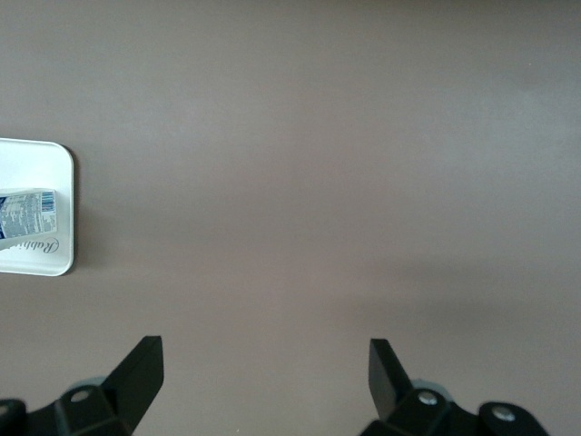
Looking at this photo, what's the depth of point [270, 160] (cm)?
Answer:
56.1 centimeters
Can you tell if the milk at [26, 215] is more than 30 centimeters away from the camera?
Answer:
yep
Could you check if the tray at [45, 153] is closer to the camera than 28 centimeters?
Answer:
nope
